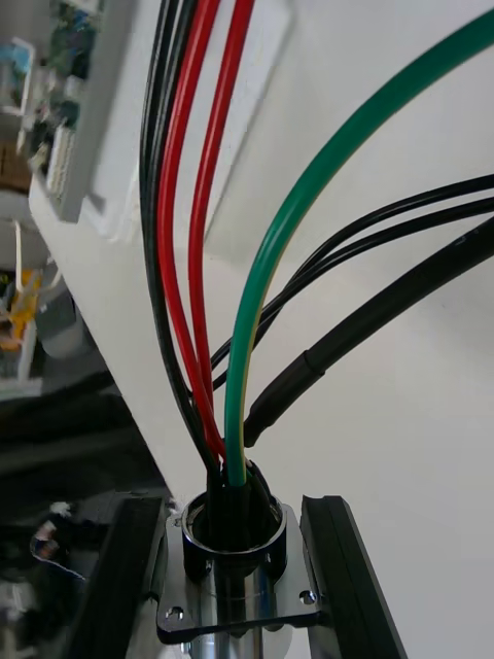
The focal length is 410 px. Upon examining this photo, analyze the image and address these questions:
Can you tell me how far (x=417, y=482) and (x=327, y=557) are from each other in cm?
19.4

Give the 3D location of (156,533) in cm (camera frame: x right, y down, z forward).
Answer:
(-1.9, 4.6, 9.0)

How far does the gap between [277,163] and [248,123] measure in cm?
6.1

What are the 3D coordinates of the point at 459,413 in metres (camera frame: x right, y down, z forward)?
(0.125, 0.049, 0.232)

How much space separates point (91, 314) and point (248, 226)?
1.236 feet

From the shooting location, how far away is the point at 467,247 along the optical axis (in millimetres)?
72

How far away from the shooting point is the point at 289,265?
33.0cm

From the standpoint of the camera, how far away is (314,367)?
8.9 cm

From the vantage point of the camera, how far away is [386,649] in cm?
6.5

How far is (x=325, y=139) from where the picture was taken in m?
0.305

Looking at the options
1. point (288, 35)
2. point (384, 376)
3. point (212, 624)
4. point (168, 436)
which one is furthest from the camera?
point (168, 436)

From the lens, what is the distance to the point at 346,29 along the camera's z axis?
0.293 metres

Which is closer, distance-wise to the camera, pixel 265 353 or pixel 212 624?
pixel 212 624

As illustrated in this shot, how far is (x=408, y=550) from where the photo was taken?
0.827ft

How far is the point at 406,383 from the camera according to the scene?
25.6 centimetres

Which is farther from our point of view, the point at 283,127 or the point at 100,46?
the point at 283,127

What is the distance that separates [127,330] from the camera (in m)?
0.546

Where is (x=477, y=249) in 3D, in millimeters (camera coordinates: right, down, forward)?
(42, -14, 72)

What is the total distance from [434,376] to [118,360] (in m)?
0.432

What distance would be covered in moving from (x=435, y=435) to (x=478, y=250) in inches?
7.90

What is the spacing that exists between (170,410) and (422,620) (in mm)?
303

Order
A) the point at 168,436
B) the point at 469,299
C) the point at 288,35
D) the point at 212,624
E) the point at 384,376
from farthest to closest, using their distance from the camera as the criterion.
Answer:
the point at 168,436 > the point at 288,35 > the point at 384,376 > the point at 469,299 > the point at 212,624

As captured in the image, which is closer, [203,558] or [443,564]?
[203,558]
